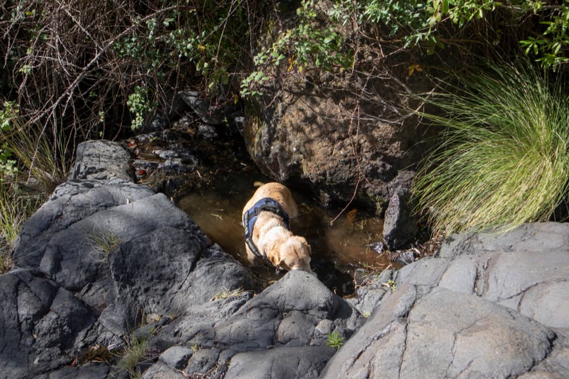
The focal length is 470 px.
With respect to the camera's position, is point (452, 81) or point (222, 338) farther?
point (452, 81)

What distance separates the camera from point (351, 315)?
11.0 ft

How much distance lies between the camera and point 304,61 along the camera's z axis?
4.60 meters

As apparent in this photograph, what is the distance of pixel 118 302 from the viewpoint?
3.74 metres

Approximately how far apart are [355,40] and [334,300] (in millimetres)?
2772

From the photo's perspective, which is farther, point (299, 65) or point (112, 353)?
point (299, 65)

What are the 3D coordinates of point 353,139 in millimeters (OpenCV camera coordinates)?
(742, -539, 5082)

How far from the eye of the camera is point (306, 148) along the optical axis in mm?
5348

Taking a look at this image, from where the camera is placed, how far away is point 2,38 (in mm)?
6070

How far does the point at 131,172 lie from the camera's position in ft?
19.5

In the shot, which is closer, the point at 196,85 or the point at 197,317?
the point at 197,317

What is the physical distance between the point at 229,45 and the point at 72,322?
3.61m

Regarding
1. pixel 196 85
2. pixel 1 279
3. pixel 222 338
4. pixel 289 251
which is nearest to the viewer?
pixel 222 338

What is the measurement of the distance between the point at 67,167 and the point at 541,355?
5832 mm

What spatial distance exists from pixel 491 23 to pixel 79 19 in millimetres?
4671

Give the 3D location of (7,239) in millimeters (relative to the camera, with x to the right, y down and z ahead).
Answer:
(-2687, 482, 4551)

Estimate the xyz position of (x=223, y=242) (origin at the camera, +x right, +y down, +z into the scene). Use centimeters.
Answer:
(-66, 58, 515)

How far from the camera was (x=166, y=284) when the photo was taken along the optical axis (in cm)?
389

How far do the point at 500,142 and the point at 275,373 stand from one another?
3108 millimetres

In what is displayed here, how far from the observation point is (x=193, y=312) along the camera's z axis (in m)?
3.56

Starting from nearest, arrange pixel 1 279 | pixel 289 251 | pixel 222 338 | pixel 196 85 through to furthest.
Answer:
1. pixel 222 338
2. pixel 1 279
3. pixel 289 251
4. pixel 196 85

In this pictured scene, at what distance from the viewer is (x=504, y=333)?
2.14 metres

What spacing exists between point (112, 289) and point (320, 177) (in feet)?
8.33
